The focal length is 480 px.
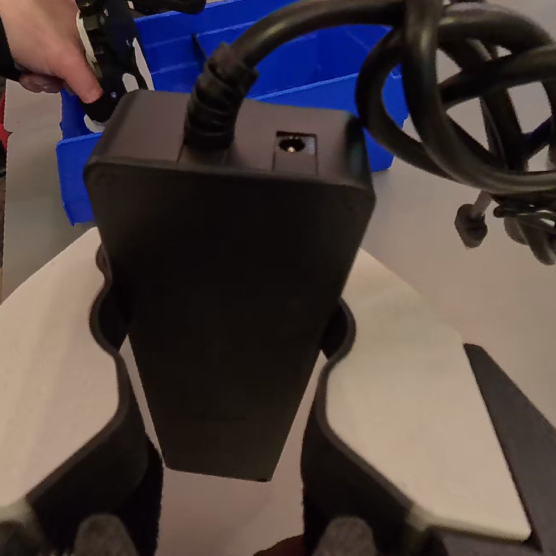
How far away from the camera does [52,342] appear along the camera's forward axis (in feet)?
0.272

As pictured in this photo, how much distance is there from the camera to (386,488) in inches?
2.64

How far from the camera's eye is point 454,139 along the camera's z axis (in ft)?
0.276

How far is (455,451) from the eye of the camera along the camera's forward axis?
0.073 meters

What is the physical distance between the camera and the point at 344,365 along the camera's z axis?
86 millimetres

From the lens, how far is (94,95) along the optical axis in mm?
398

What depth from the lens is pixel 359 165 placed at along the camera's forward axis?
8.4 centimetres

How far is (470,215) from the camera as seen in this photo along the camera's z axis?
16.4 centimetres

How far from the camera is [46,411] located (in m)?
0.071
